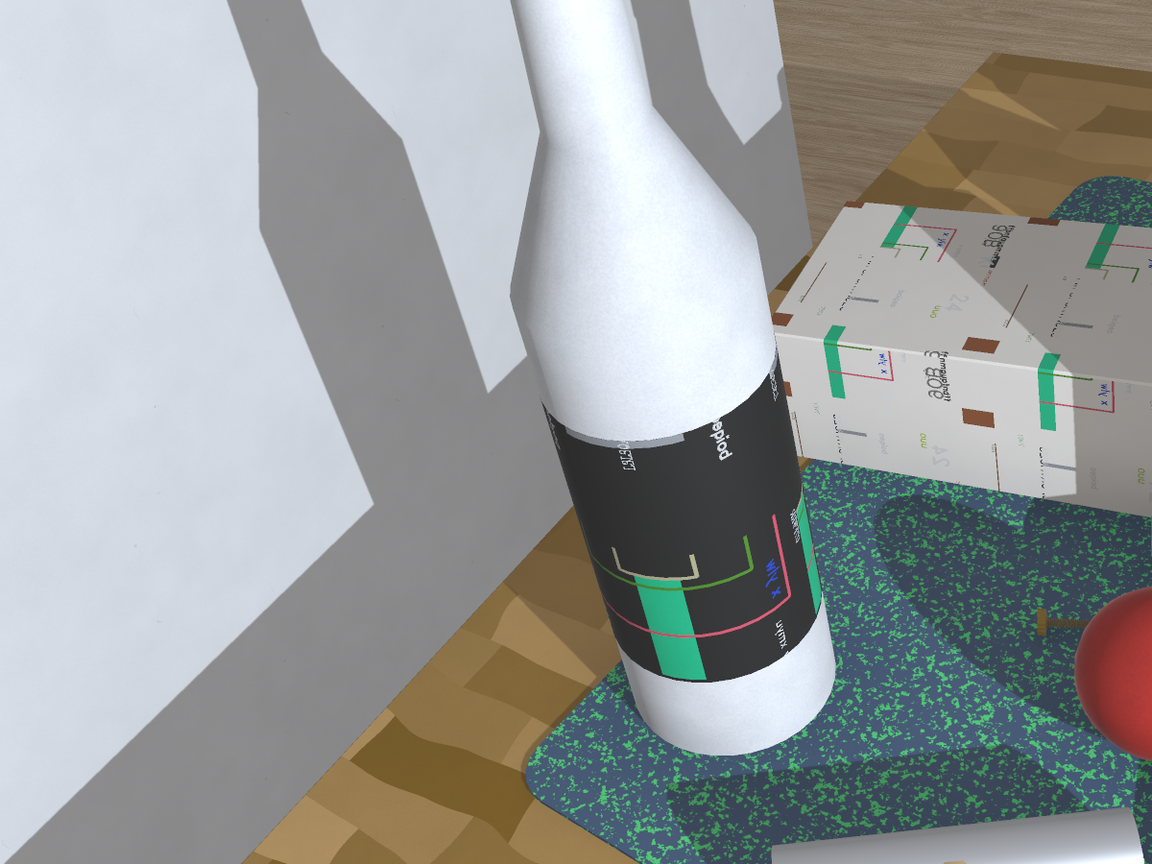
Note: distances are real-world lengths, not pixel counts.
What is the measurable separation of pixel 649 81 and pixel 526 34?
1.640ft

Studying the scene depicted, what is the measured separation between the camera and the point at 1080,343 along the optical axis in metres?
0.595

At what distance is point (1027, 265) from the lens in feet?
2.090

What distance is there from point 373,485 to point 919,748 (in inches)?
13.88

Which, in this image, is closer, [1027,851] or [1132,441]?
[1027,851]

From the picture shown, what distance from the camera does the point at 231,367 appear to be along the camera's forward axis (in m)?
0.724

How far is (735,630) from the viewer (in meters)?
0.531

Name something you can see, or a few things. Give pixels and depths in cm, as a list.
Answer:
- bolt (1056, 622): 57.6 cm

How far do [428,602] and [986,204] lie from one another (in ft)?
1.176

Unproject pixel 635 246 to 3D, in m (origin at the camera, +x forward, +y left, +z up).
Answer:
(0.447, -0.016, 0.052)

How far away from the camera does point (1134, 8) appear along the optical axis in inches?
105.23

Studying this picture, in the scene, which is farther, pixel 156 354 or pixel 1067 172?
pixel 1067 172

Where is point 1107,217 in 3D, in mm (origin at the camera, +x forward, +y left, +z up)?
(760, -251, 101)

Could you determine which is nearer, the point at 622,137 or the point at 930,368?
the point at 622,137

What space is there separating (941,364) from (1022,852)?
0.643 ft

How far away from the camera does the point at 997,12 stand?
2.767 m

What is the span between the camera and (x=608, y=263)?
448 mm

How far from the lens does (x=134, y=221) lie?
26.09 inches
